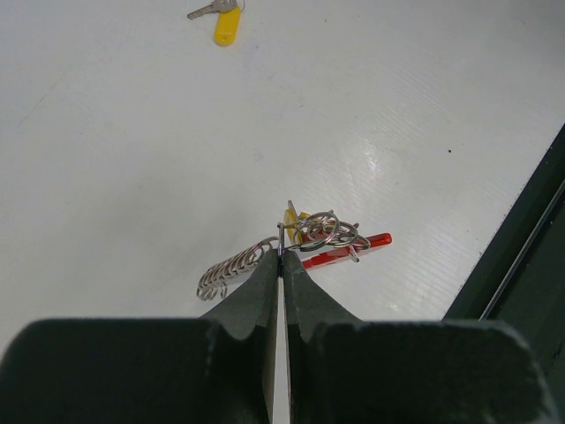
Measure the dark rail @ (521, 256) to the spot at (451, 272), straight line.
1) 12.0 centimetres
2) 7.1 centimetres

2

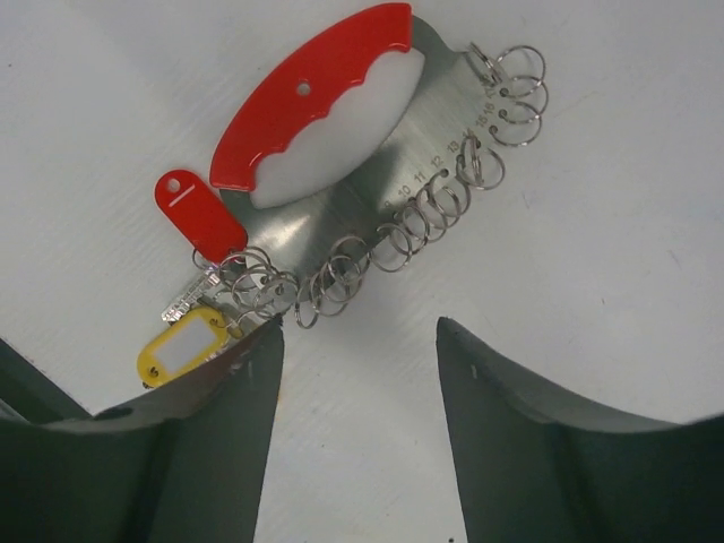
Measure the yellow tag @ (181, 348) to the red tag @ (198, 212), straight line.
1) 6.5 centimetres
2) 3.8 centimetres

1

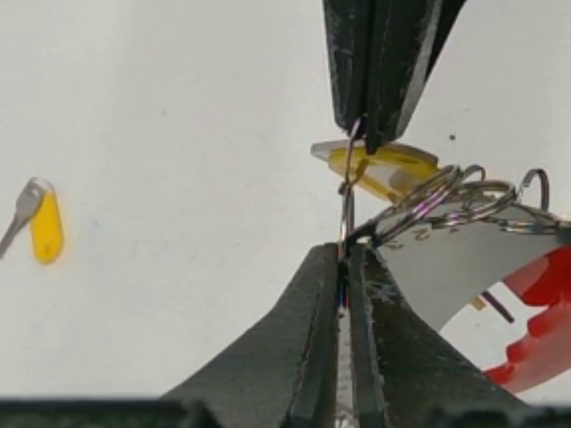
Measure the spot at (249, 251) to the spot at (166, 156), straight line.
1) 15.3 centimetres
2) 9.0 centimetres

2

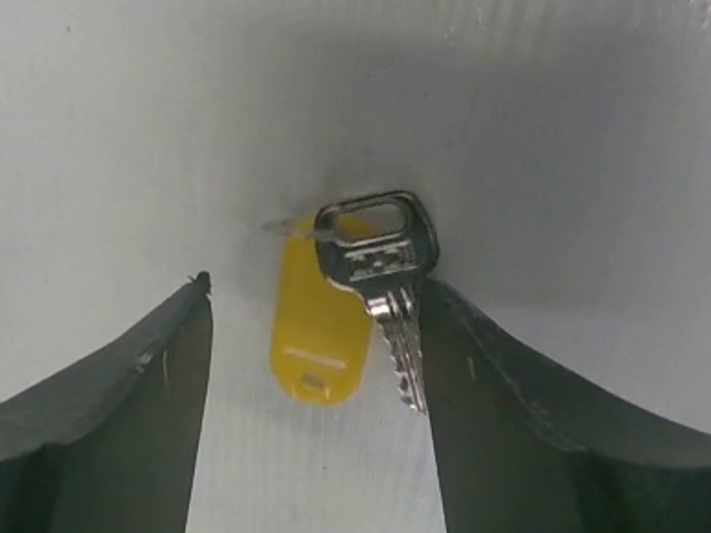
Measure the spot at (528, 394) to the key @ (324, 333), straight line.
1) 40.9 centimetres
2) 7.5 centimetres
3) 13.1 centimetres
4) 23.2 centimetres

2

